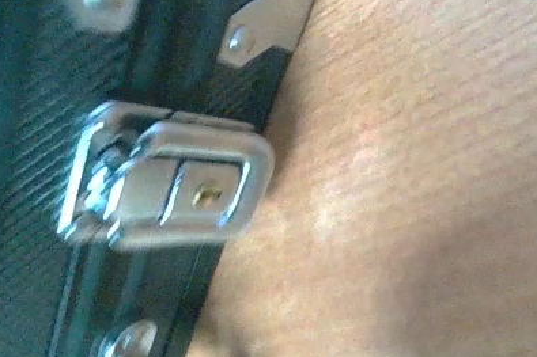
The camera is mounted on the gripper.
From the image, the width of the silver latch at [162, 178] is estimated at 2.6cm.
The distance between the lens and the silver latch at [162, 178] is 9.7cm.
